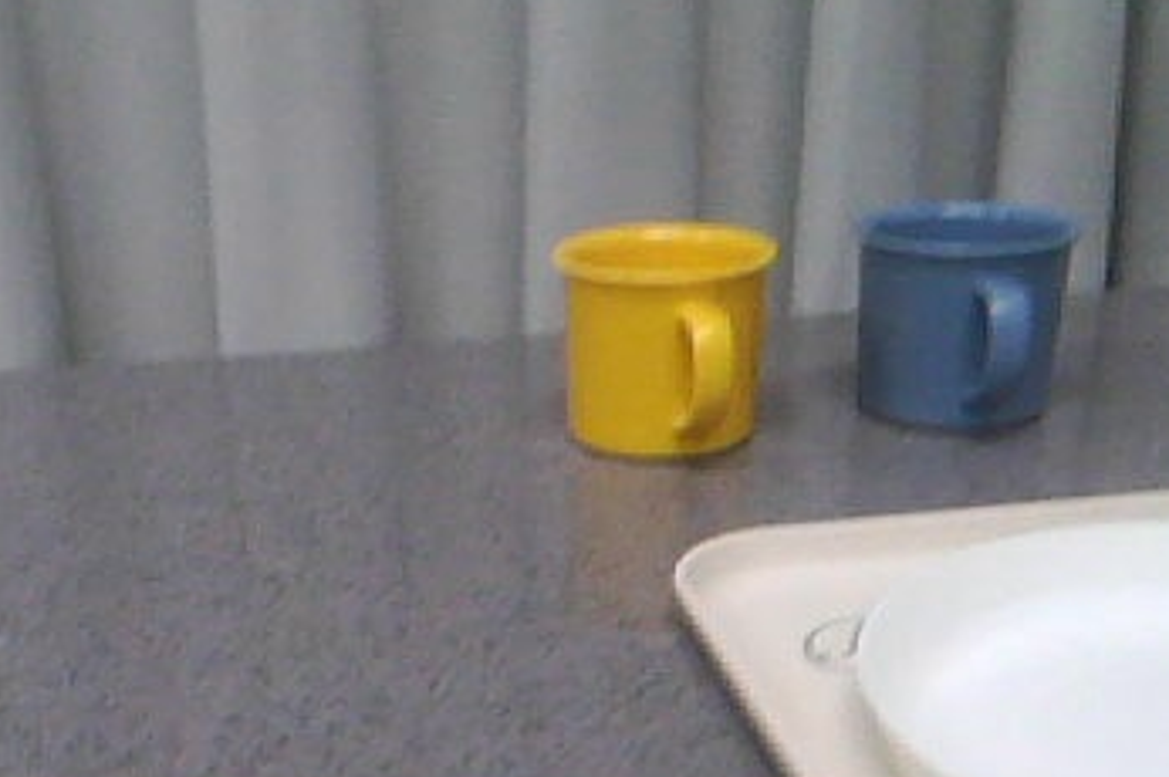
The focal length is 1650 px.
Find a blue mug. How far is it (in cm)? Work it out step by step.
Location: (961, 275)
Opposite edges: (859, 311), (1058, 321)
Size in the image = sqrt((1058 - 859)^2 + (321 - 311)^2) = 199 px
True size ≈ 6.6 cm
Depth = focal length * true size / size in the image = 1650 * 6.6 / 199 = 54.7 cm
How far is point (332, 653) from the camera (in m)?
0.443
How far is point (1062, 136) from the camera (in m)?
0.720
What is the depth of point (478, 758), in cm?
38.9
